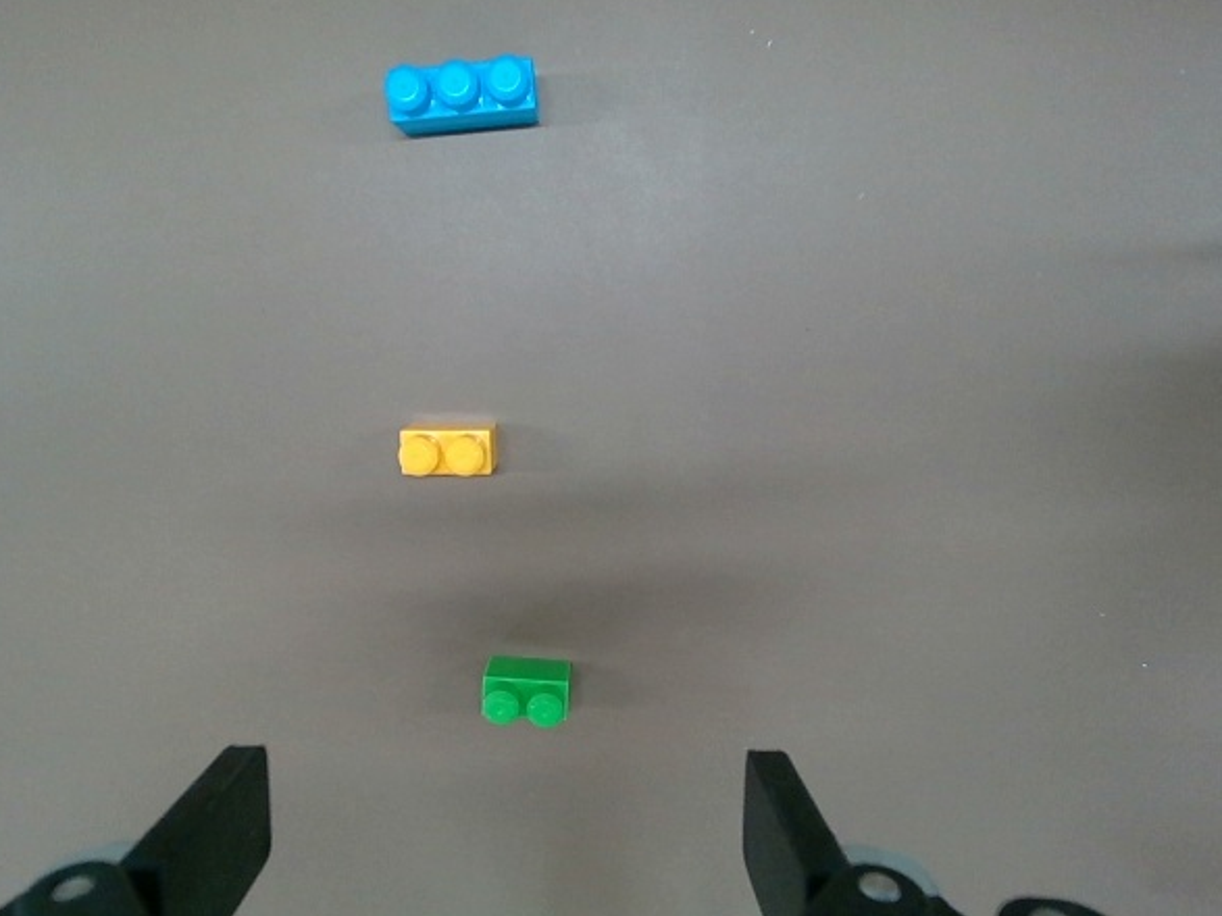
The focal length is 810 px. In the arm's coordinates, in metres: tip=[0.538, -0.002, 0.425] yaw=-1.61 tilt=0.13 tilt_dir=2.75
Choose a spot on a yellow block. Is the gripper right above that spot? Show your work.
Yellow block: at (434, 450)
Where the gripper would land: (575, 420)
Offset right in the image ≈ -0.095 m
Offset up in the image ≈ -0.012 m
Image right, in the arm's axes = (cos(yaw), sin(yaw)) = (cos(-1.61), sin(-1.61)) = (-0.039, -0.999)
Image up, in the arm's axes = (-sin(yaw), cos(yaw)) = (0.999, -0.039)
Move = offset right × image right + offset up × image up = -0.095 × (-0.039, -0.999) + (-0.012) × (0.999, -0.039) = (-0.008, 0.095) m
New position = tip + move = (0.538, -0.002) + (-0.008, 0.095) = (0.530, 0.093) m
Distance to move = √((-0.008)² + 0.095²) = 0.095 m
Lined up (within 0.02 m)? 0.095 ≥ 0.02, so no
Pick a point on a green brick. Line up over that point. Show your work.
Green brick: at (521, 685)
Where the gripper would land: (575, 420)
Offset right in the image ≈ -0.041 m
Offset up in the image ≈ -0.186 m
Image right, in the arm's axes = (cos(yaw), sin(yaw)) = (cos(-1.61), sin(-1.61)) = (-0.039, -0.999)
Image up, in the arm's axes = (-sin(yaw), cos(yaw)) = (0.999, -0.039)
Move = offset right × image right + offset up × image up = -0.041 × (-0.039, -0.999) + (-0.186) × (0.999, -0.039) = (-0.184, 0.048) m
New position = tip + move = (0.538, -0.002) + (-0.184, 0.048) = (0.354, 0.046) m
Distance to move = √((-0.184)² + 0.048²) = 0.190 m
Lined up already (within 0.02 m)? 0.190 ≥ 0.02, so no
